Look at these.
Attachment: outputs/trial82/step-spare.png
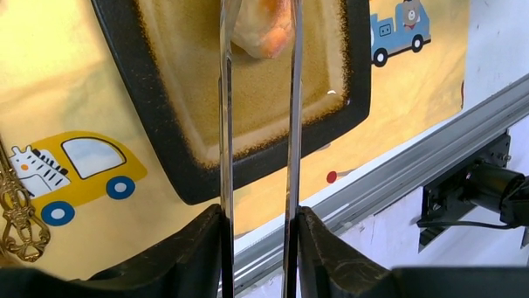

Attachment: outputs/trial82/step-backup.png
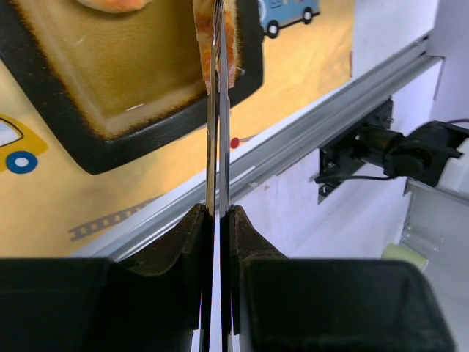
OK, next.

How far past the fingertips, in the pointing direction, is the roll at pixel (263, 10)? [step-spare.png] Approx. 12.6 centimetres
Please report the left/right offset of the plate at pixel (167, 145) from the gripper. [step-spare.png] Left 6.6 centimetres
